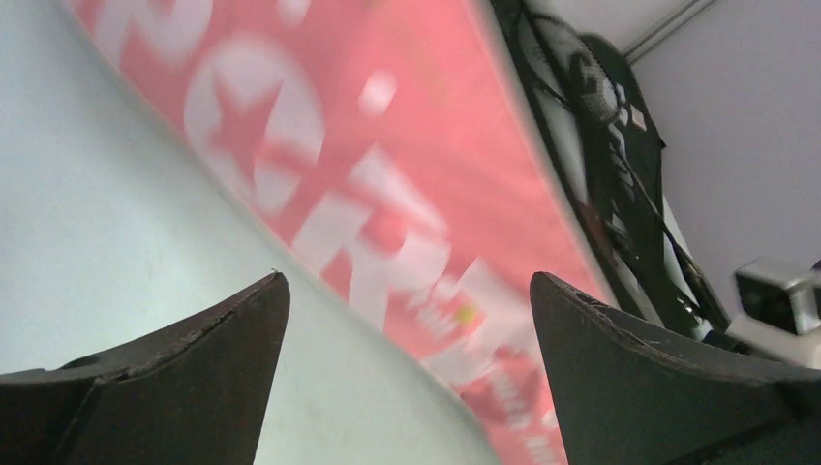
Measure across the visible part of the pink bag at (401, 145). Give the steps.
Real span ~ 17.6 cm
Edges: (292, 253), (494, 55)
Span in pixels = sqrt((494 - 292)**2 + (253 - 55)**2) = 283 px
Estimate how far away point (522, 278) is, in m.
0.252
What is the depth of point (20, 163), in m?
0.233
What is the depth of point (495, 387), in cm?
26.2
